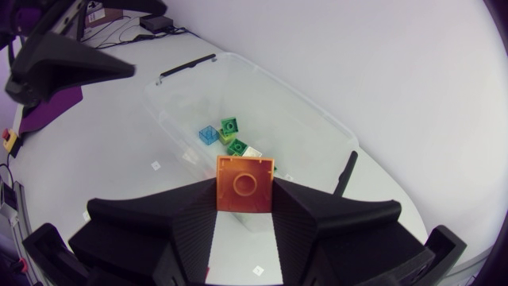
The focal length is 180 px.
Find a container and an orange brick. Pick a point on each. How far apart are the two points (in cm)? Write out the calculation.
Container: at (270, 94), depth ≈ 30.4 cm
Orange brick: at (245, 183), depth ≈ 9.5 cm
Offset across the image ≈ 10.2 cm
Depth offset = 30.4 - 9.5 = 20.9 cm
Total distance = sqrt(offset across the image^2 + depth offset^2) = sqrt(10.2^2 + 20.9^2) = 23.3 cm
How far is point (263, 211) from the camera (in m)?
0.093
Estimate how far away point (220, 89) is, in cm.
35.4
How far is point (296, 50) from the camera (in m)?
0.500
